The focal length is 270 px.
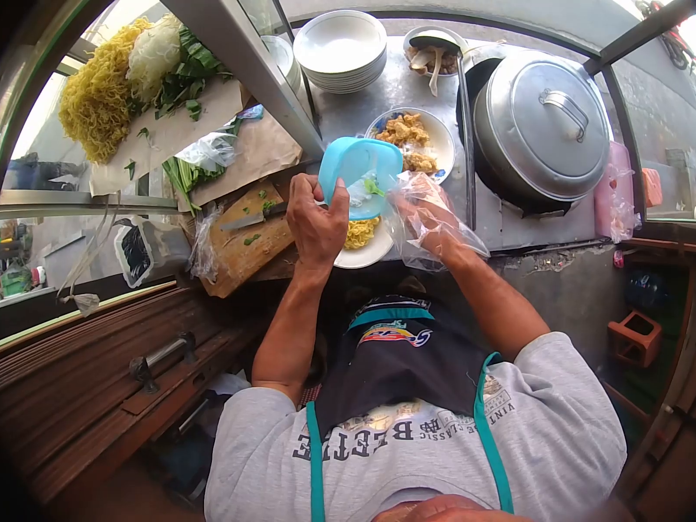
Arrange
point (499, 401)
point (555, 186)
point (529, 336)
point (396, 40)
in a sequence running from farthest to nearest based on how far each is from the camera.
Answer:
point (396, 40) → point (555, 186) → point (529, 336) → point (499, 401)

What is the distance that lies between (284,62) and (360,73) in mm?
147

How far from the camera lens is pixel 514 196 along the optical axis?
19.52 inches

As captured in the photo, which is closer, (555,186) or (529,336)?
(529,336)

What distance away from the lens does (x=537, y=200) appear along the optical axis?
48.7 cm

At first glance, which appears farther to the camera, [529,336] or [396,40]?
[396,40]

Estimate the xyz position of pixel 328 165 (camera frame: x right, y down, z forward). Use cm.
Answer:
(-2.7, -12.6, 34.0)

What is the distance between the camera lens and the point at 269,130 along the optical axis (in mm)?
505

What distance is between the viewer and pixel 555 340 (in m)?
0.269

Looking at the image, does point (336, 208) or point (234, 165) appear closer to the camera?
point (336, 208)

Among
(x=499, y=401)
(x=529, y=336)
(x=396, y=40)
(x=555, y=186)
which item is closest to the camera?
(x=499, y=401)

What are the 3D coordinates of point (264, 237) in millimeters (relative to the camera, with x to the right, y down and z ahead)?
(-178, -50, 546)

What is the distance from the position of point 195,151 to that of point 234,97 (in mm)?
307

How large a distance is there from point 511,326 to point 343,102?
549mm

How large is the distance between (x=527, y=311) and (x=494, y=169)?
1.089ft

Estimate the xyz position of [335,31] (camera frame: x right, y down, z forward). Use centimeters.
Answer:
(-4.0, -50.1, 42.4)

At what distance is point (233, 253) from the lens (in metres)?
0.559

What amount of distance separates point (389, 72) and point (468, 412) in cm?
65.3

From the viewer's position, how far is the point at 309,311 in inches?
14.96

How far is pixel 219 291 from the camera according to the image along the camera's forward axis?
1.848 feet

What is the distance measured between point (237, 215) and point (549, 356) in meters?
0.618

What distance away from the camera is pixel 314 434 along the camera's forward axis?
0.234 meters

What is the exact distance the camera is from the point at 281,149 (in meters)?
0.505
